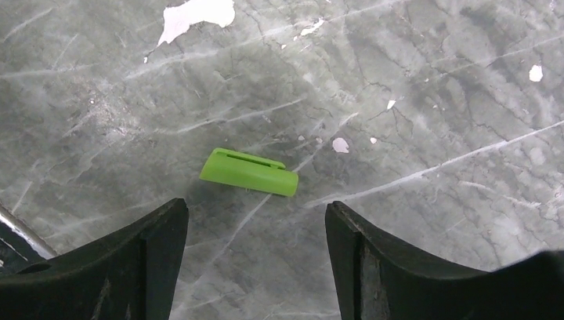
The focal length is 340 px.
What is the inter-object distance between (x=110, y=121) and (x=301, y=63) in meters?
0.085

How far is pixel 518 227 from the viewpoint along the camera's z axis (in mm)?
178

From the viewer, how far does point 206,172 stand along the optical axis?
142 mm

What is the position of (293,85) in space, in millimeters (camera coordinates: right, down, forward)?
(5, -32, 148)

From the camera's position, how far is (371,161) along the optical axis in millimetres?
160

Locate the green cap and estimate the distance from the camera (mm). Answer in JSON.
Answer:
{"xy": [247, 172], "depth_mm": 145}

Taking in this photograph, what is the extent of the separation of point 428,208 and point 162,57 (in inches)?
5.56

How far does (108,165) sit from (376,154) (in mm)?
121

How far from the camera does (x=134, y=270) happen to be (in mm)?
91

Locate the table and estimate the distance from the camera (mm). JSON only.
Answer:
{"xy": [439, 74], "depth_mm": 154}

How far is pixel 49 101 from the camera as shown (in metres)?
0.138

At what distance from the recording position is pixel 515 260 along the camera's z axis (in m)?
0.182

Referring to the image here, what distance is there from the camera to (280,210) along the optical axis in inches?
6.34

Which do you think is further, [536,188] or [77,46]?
[536,188]

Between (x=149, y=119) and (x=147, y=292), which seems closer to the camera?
(x=147, y=292)

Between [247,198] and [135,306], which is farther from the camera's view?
[247,198]

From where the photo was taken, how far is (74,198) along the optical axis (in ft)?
0.488

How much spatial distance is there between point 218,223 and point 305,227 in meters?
0.042

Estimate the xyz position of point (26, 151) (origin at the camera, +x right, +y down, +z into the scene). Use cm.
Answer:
(-11.1, -0.4, 14.2)
